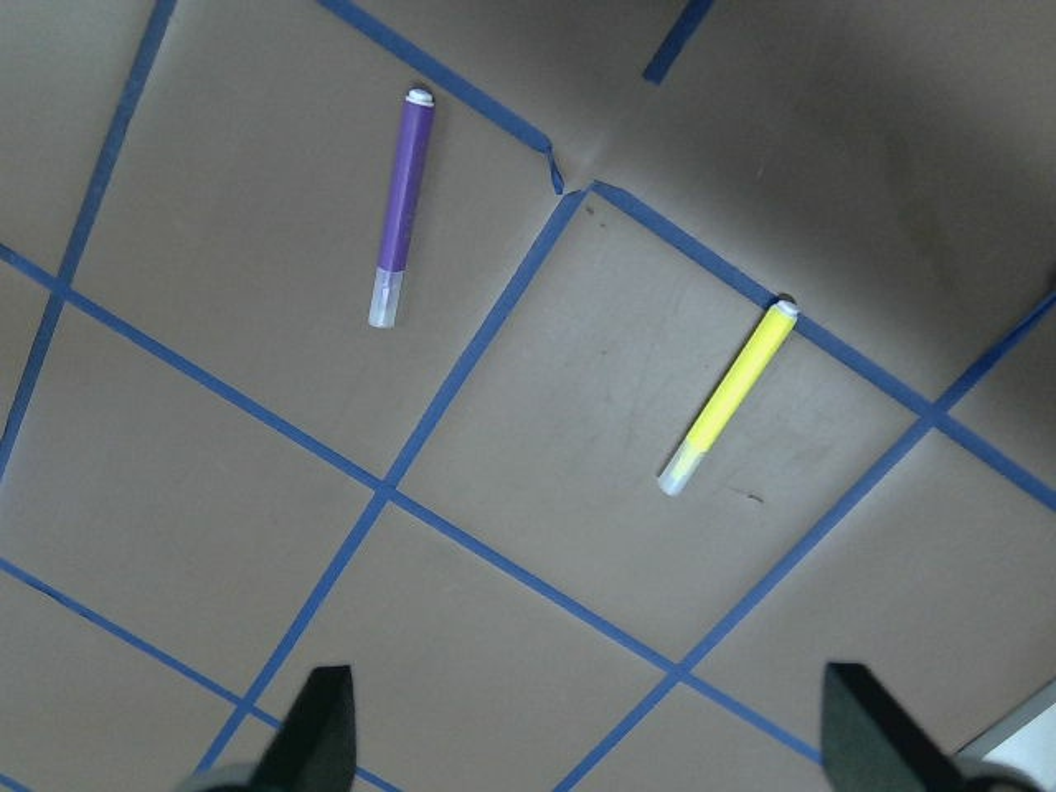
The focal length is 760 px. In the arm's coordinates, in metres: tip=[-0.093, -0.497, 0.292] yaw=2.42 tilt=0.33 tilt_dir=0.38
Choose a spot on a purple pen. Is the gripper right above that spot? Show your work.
Purple pen: pixel (416, 122)
Where the gripper would land: (632, 299)
Offset right in the picture: about -0.116 m
Offset up in the picture: about 0.096 m
Picture right, in the arm's axes = (cos(yaw), sin(yaw)) = (cos(2.42), sin(2.42)) = (-0.751, 0.661)
Picture up, in the arm's axes = (-sin(yaw), cos(yaw)) = (-0.661, -0.751)
Move = offset right * picture right + offset up * picture up = -0.116 * (-0.751, 0.661) + 0.096 * (-0.661, -0.751) = (0.024, -0.149) m
New position = tip + move = (-0.093, -0.497) + (0.024, -0.149) = (-0.069, -0.646) m
Distance to move = sqrt(0.024^2 + (-0.149)^2) = 0.151 m
Lined up (within 0.02 m)? 0.151 >= 0.02, so no
